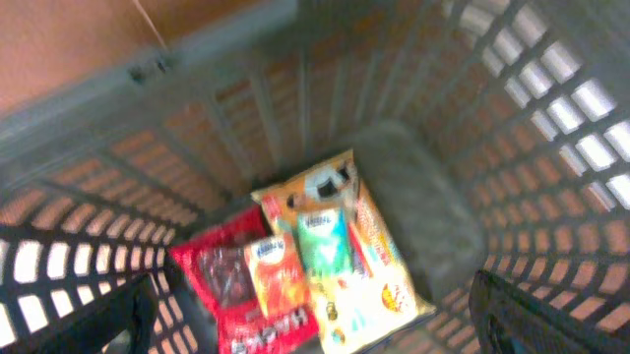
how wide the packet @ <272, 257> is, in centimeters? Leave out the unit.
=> 5.4
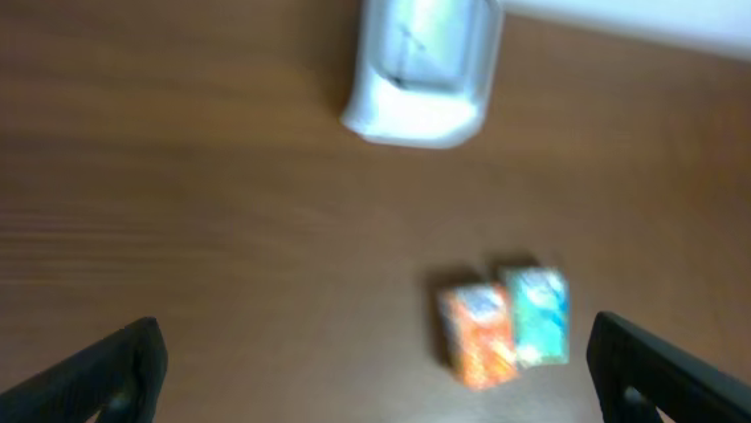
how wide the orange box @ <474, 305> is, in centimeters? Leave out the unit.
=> 5.5
